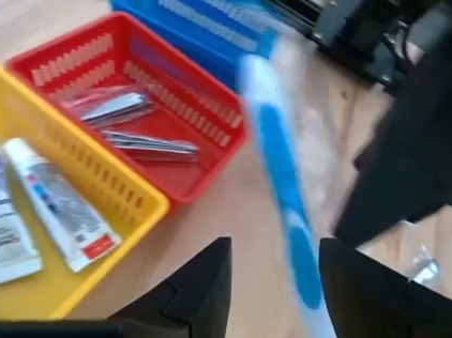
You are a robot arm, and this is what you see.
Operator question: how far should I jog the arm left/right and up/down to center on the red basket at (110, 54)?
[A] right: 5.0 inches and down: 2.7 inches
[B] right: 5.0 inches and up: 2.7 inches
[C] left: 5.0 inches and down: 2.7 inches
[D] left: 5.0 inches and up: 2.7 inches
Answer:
[D] left: 5.0 inches and up: 2.7 inches
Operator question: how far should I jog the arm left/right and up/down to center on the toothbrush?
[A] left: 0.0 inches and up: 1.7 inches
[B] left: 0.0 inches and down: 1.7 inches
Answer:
[A] left: 0.0 inches and up: 1.7 inches
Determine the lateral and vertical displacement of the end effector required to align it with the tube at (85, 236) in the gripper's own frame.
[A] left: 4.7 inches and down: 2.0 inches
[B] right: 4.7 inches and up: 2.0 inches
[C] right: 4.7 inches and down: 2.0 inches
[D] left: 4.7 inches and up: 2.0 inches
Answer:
[A] left: 4.7 inches and down: 2.0 inches
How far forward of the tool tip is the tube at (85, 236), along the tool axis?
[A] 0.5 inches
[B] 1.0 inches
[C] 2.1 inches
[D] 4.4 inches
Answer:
[D] 4.4 inches
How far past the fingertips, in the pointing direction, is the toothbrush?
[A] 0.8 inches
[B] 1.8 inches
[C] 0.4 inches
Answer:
[A] 0.8 inches
